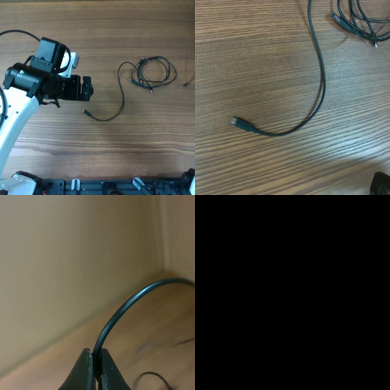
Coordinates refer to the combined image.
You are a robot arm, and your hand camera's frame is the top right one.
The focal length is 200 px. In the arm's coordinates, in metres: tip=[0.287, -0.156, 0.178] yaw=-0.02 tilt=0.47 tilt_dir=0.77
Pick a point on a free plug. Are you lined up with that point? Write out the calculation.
Free plug: pixel (239, 123)
Going straight down, the gripper lands at: (231, 116)
Error right in the picture ≈ 0.010 m
Error up in the picture ≈ -0.010 m
Picture right, in the arm's axes = (cos(yaw), sin(yaw)) = (cos(-0.02), sin(-0.02)) = (1.000, -0.020)
Picture up, in the arm's axes = (-sin(yaw), cos(yaw)) = (0.020, 1.000)
Move = error right × picture right + error up × picture up = 0.010 × (1.000, -0.020) + (-0.010) × (0.020, 1.000) = (0.010, -0.010) m
Goal = tip + move = (0.287, -0.156) + (0.010, -0.010) = (0.297, -0.166) m
Distance to move = √(0.010² + (-0.010)²) = 0.014 m
Lined up (within 0.02 m)? 0.014 < 0.02, so yes
